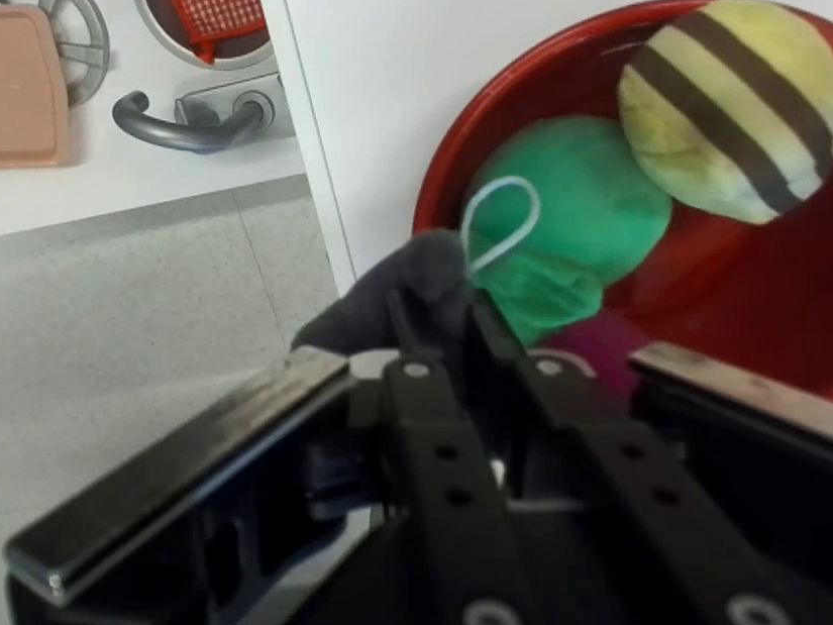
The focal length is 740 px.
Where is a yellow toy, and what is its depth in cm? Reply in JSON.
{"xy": [736, 108], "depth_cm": 17.9}
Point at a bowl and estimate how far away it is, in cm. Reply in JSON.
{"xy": [822, 295], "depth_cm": 25.6}
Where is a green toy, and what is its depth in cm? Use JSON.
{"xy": [589, 194], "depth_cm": 23.0}
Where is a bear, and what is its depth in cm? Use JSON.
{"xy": [372, 301], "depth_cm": 16.6}
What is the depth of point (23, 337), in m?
1.362
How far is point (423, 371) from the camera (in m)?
0.127
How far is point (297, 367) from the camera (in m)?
0.126
